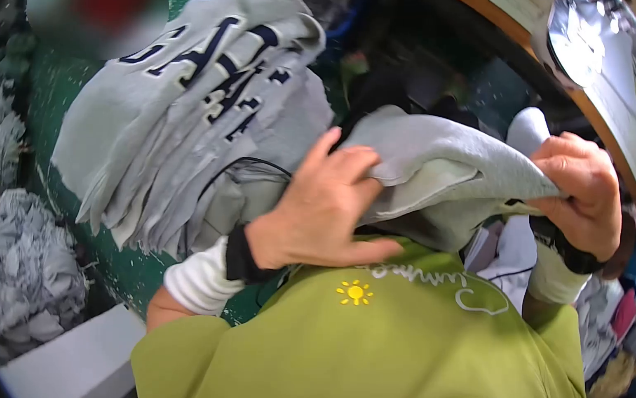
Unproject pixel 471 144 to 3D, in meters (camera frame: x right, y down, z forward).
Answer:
(0.106, -0.037, 0.150)

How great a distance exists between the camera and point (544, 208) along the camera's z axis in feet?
0.38

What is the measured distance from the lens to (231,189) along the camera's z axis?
424 mm

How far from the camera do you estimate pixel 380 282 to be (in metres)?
0.20

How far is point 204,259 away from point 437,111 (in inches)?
36.39

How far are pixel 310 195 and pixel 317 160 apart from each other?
4.1 centimetres

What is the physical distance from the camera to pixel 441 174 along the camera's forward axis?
168 millimetres

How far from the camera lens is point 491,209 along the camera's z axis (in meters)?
0.16

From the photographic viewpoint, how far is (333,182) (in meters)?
0.22

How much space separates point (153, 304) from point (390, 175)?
0.954 feet

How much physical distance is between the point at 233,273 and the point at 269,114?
0.29m

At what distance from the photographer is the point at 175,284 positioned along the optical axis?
0.769ft

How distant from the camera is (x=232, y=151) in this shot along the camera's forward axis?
1.277ft

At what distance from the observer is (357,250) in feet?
0.69

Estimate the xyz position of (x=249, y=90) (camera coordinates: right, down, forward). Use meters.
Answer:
(-0.094, -0.143, 0.308)

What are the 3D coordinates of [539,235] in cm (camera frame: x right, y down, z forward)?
(21.6, 4.1, 17.6)
